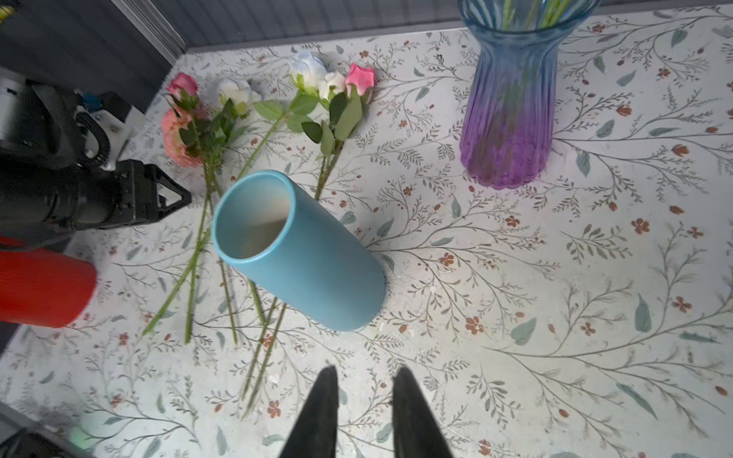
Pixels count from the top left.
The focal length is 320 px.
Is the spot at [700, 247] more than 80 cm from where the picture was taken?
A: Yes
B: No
B: No
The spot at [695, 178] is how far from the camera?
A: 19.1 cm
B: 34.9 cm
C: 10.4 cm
B: 34.9 cm
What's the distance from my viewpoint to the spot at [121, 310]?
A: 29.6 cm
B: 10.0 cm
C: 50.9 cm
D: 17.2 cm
C: 50.9 cm
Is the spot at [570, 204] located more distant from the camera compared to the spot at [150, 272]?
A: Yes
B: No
B: No
